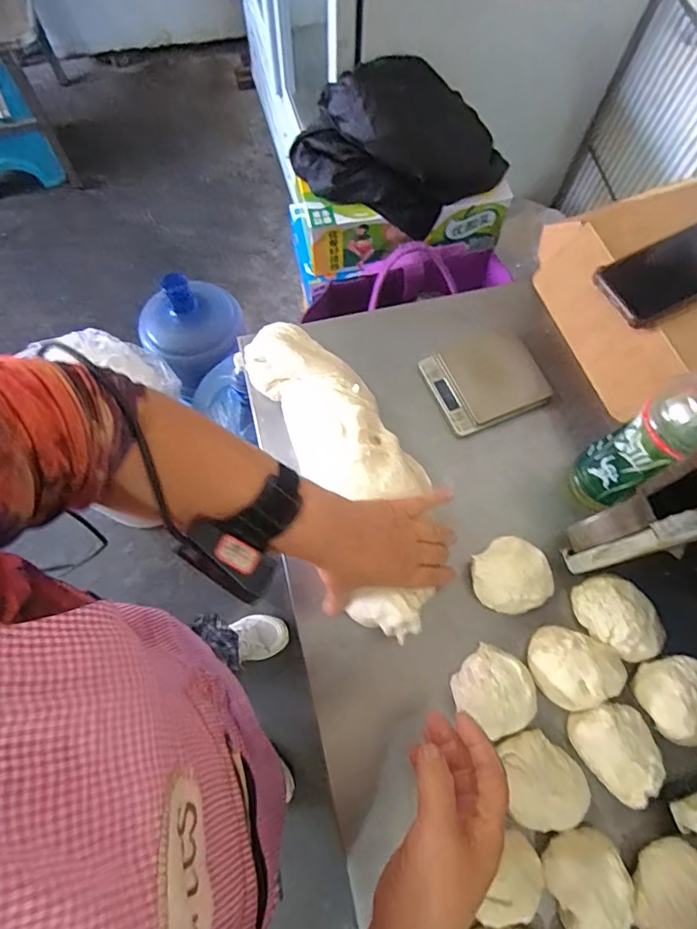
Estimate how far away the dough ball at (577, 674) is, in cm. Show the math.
Endpoints: (528, 669), (626, 669)
True span: about 8.9 cm
Apparent span = 626 - 528 = 98 px
Focal length: about 510 px
Distance = focal length * true span / apparent span = 510 * 8.9 / 98 = 46.3 cm
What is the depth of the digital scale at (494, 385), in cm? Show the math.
Endpoints: (437, 405), (533, 357)
True span: about 12.5 cm
Apparent span = sqrt((533 - 437)^2 + (405 - 357)^2) = 107 px
Distance = focal length * true span / apparent span = 510 * 12.5 / 107 = 59.6 cm
